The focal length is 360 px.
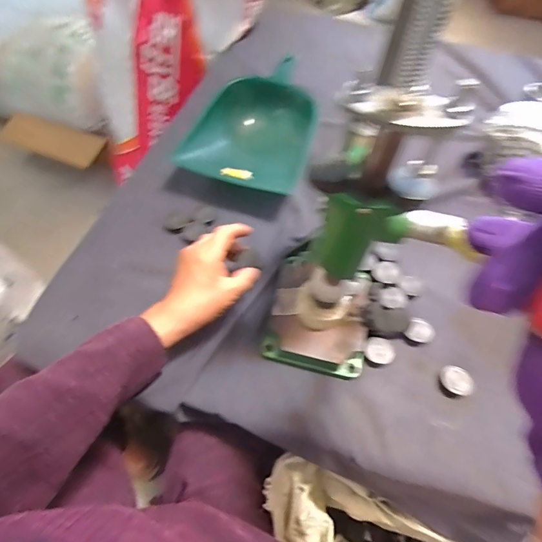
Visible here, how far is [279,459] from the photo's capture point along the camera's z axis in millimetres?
420

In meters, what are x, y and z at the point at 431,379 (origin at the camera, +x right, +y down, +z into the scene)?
(0.185, 0.125, 0.415)

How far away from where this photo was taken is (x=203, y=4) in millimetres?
745

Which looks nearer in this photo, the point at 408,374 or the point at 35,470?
the point at 35,470

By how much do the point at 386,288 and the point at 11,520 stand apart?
427 millimetres

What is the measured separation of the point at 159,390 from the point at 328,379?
0.189 metres

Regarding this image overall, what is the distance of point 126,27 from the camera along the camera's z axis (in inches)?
30.17

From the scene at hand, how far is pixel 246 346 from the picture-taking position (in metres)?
0.425

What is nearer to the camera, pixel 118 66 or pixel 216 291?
pixel 216 291

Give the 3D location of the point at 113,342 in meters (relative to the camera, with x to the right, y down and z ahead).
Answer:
(-0.154, 0.070, 0.351)

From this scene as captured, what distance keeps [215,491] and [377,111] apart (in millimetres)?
422

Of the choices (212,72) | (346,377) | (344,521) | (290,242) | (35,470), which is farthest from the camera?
(212,72)

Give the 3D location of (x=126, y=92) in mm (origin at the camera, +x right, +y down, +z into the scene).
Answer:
(-349, -431, 870)

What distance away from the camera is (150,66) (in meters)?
0.792

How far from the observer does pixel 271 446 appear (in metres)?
0.428

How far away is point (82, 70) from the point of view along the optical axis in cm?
111.0

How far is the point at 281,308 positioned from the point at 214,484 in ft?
0.711

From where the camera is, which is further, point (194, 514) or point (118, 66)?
point (118, 66)

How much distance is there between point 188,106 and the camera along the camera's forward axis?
715 millimetres

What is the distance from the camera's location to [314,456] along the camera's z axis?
0.392 m

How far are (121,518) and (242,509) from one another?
0.153m

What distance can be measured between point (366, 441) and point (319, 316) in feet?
0.455

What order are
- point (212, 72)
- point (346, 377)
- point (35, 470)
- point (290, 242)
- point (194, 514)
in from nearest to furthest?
point (35, 470) < point (194, 514) < point (346, 377) < point (290, 242) < point (212, 72)
